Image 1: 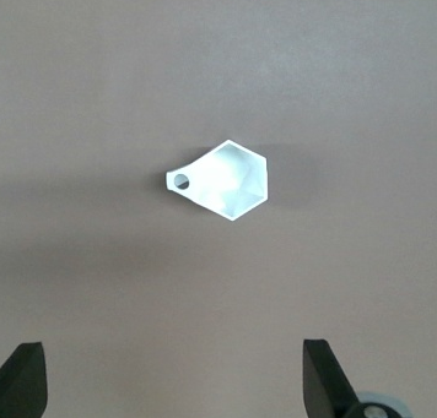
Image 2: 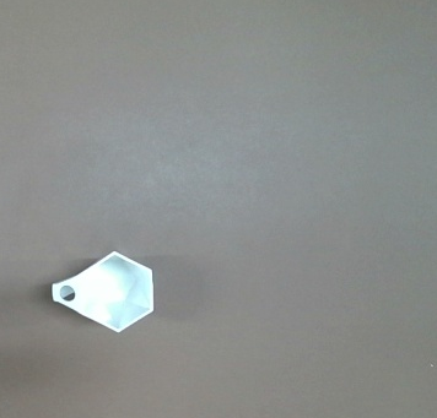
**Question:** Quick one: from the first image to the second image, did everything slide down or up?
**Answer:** down

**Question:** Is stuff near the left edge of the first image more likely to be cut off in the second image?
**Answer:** yes

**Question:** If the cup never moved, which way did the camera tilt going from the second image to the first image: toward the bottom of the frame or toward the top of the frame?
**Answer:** toward the bottom of the frame

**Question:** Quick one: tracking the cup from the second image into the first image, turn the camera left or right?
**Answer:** right

